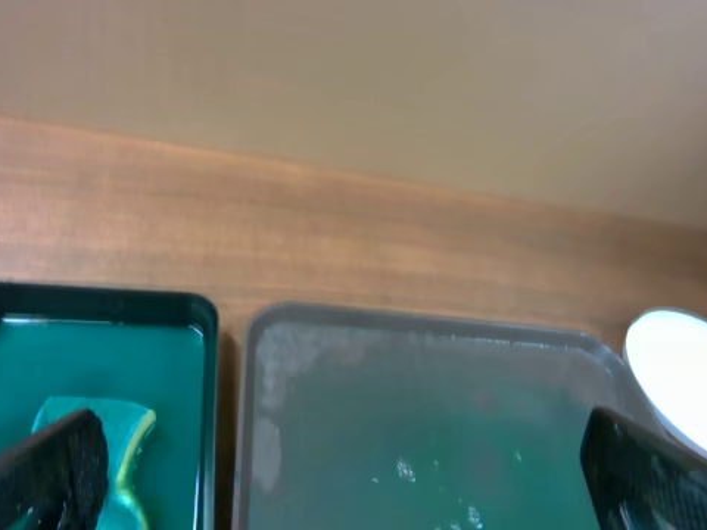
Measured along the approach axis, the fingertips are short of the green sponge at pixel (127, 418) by 6.6 inches.
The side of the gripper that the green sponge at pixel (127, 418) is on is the left.
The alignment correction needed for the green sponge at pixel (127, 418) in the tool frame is 5.7 inches to the left and 6.2 inches down.
